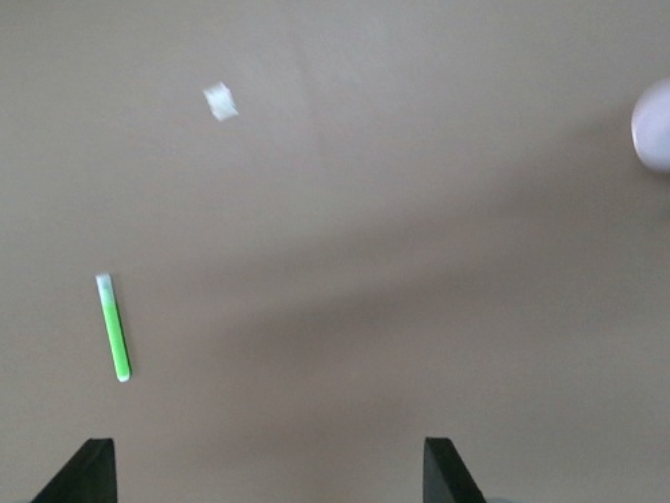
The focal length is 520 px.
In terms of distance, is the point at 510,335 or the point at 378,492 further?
the point at 378,492

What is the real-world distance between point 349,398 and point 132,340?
27.0cm

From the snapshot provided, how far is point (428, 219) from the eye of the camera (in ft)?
1.92

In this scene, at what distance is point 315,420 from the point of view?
63.5cm

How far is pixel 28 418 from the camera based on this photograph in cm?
63.5

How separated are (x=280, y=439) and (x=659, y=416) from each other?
17.82 inches

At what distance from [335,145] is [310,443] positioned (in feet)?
1.18

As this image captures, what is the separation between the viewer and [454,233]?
588mm

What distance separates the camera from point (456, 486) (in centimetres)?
12.3

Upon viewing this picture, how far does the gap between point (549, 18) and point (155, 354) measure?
571 mm

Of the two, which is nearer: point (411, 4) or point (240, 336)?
point (411, 4)

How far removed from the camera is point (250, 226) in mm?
585

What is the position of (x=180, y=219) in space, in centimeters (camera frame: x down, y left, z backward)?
(-3.6, 17.5, -58.3)

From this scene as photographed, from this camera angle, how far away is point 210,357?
618 millimetres

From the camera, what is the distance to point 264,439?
2.100 feet

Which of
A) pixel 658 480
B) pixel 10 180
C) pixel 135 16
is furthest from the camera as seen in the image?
pixel 658 480

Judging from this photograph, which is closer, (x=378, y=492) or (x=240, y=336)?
(x=240, y=336)

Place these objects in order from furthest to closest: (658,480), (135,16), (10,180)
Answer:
(658,480) > (10,180) > (135,16)

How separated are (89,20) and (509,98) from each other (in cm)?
45.3

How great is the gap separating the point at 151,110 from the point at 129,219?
125 mm

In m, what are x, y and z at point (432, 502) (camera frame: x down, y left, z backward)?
(0.069, -0.026, -0.143)

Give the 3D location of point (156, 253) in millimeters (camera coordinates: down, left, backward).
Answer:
(2, 206, -591)

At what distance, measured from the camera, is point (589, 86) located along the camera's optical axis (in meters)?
0.56
